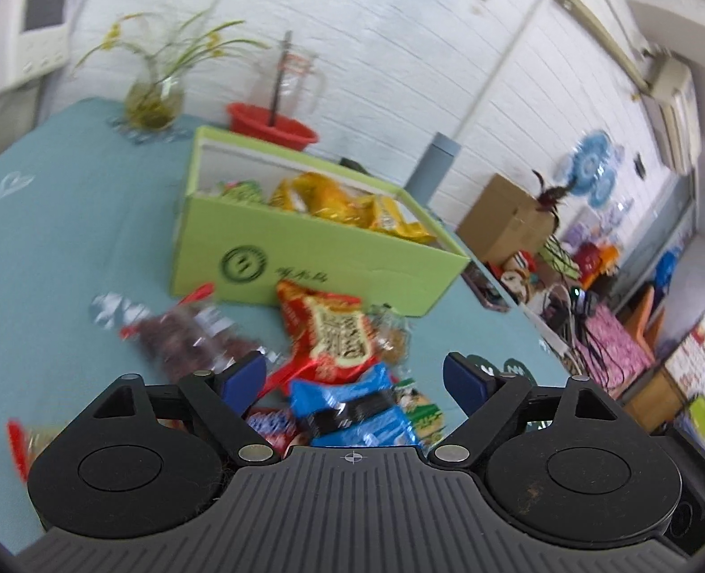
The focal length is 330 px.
Operator: Camera distance of the blue packet at (358, 411)?
Robot: 18.0cm, roughly.
Operator: which one is more distant the spot at (258, 233) or the spot at (120, 85)
Robot: Farther: the spot at (120, 85)
Operator: please estimate depth for the spot at (377, 293)
Robot: It's roughly 32.5cm from the lens.
Operator: Compare the depth of the spot at (572, 166) and the spot at (314, 399); which is closer to the camera?
Robot: The spot at (314, 399).
Operator: i need the depth for the spot at (224, 462)
Robot: 6.5cm from the camera.
Operator: How far back from the lens is the spot at (560, 48)?
Robot: Maybe 66.8cm.
Operator: Next, the distance between the spot at (377, 293) and the blue packet at (358, 411).
Robot: Around 16.1cm, point to point.
